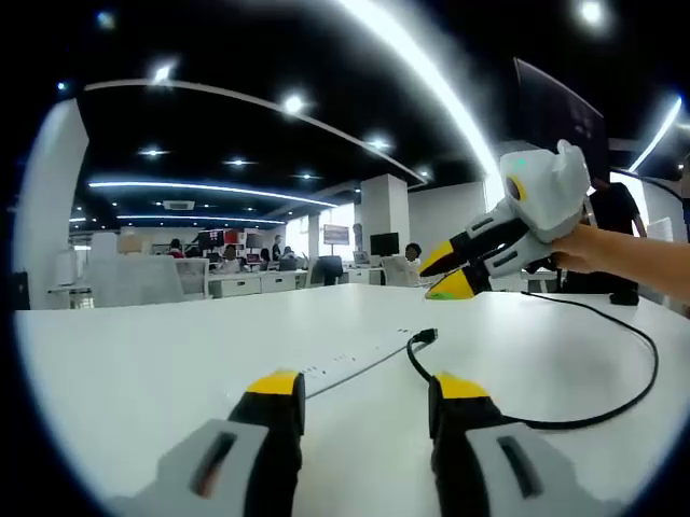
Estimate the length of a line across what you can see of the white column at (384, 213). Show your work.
Actual span ≈ 98.9 cm
Opposite edges: (360, 213), (408, 213)
Span in the image = 408 - 360 = 48 px
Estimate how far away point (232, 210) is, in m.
5.49
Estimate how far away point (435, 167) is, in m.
4.24
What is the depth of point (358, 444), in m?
0.11
